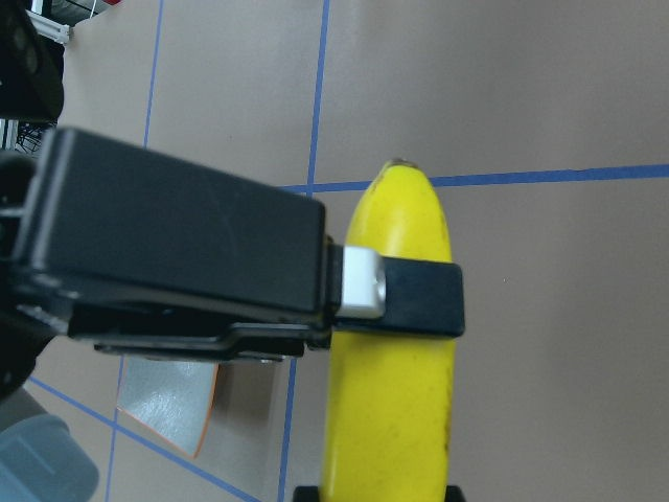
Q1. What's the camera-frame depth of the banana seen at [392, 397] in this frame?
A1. 5.3 inches.

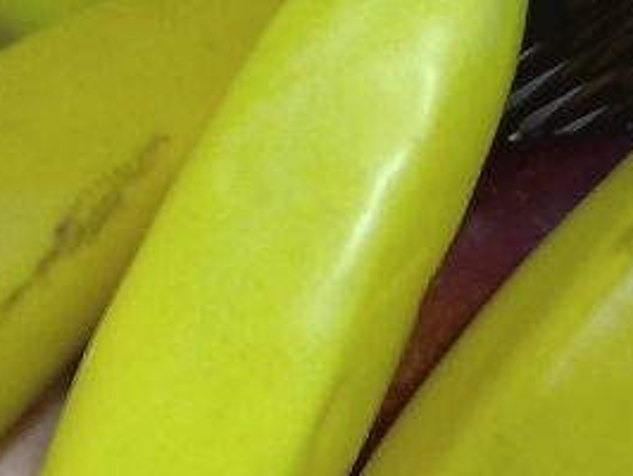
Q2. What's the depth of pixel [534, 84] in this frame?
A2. 8.7 inches.

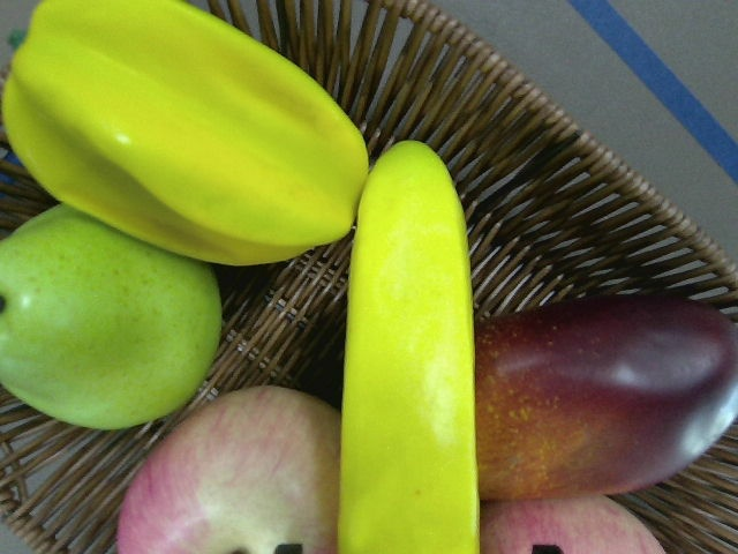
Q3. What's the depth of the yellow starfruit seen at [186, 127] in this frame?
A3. 5.2 inches.

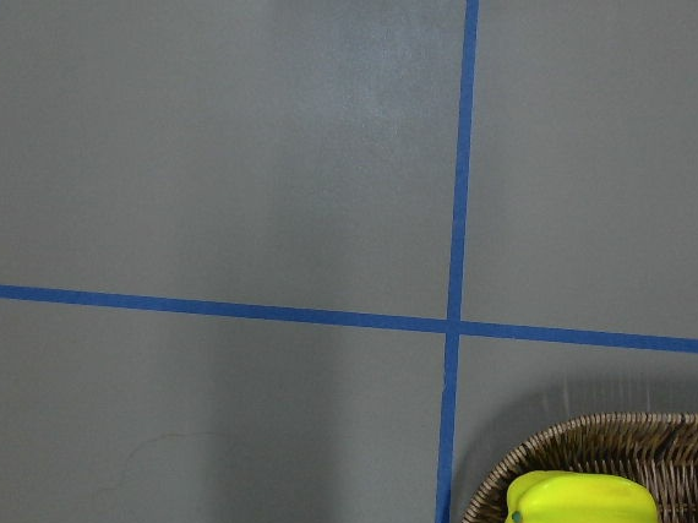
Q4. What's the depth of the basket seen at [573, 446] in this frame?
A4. 15.1 inches.

